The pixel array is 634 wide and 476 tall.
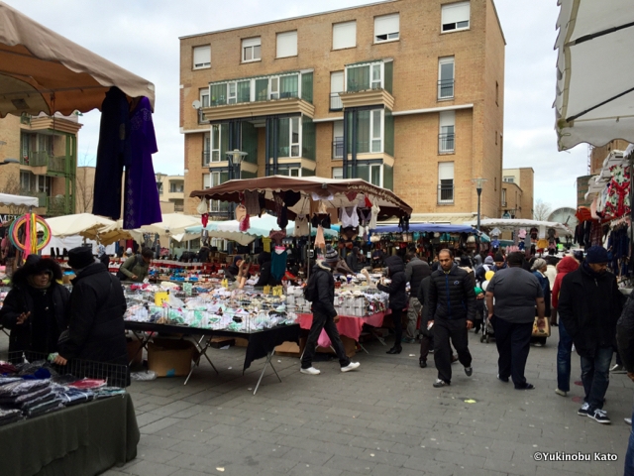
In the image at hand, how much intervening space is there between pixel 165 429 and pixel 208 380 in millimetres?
2000

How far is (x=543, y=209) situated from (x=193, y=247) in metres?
53.8

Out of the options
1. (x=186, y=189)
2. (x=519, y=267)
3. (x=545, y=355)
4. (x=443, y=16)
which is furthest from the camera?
(x=186, y=189)

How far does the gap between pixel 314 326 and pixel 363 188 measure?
3.17 m

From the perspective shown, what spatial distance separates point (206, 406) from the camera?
626cm

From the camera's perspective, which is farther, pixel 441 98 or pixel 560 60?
pixel 441 98

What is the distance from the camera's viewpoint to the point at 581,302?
5848 millimetres

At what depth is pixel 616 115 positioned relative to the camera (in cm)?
512

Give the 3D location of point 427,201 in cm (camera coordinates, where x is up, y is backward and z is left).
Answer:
(217, -3167, -664)

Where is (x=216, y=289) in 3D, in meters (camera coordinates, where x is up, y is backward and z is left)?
(-1.07, -11.02, 2.10)

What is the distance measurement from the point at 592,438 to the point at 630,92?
11.1ft

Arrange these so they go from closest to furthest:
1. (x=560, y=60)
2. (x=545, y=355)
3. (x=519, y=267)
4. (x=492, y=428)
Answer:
(x=560, y=60) < (x=492, y=428) < (x=519, y=267) < (x=545, y=355)

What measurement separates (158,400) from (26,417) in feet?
9.64

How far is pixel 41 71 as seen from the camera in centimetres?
438

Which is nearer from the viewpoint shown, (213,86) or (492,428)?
(492,428)

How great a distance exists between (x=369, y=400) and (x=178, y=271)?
39.6 ft

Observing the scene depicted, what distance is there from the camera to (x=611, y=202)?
8.66 meters

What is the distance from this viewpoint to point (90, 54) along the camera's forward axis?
3.60 meters

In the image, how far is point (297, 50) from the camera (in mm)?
34531

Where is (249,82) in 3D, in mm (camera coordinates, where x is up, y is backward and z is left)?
(10086, -34281, 4415)

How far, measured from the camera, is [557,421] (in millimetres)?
5801

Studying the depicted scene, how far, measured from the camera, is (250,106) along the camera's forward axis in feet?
111
